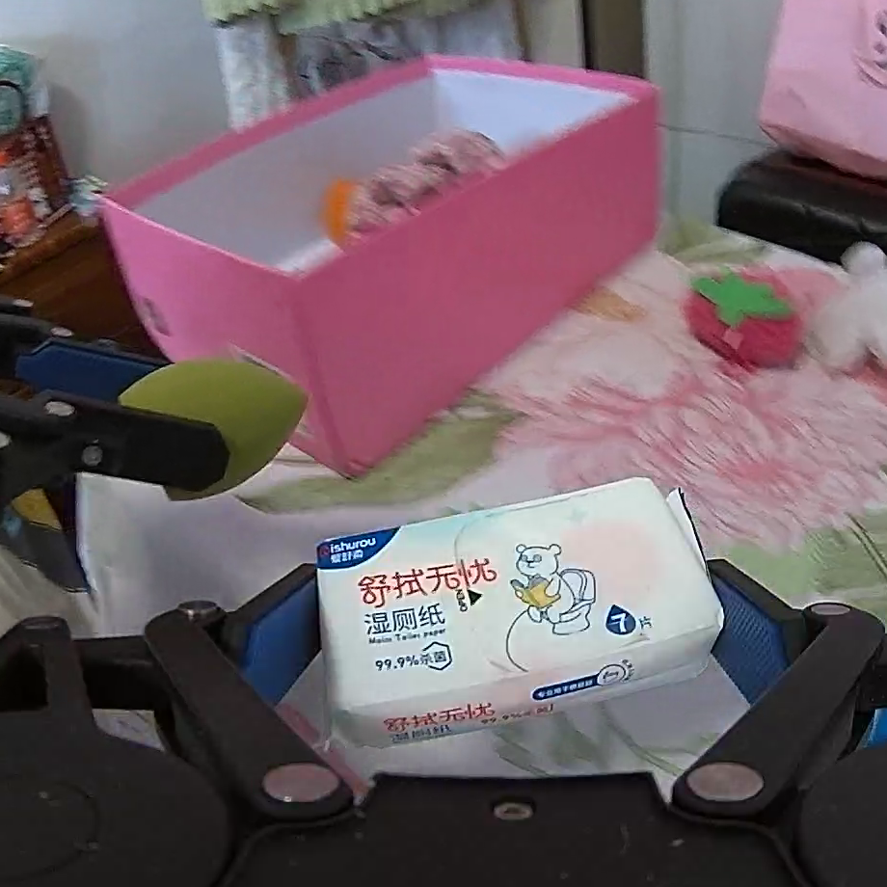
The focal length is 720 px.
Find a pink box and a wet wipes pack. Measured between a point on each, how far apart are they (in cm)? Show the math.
Pink box: at (389, 324), depth ≈ 30.4 cm
Wet wipes pack: at (480, 620), depth ≈ 12.4 cm
Offset across the image ≈ 8.8 cm
Depth offset = 30.4 − 12.4 = 18.0 cm
Distance = √(offset across the image² + depth offset²) = √(8.8² + 18.0²) = 20.0 cm
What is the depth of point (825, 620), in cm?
9.2
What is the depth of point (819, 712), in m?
0.067
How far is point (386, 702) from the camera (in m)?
0.113
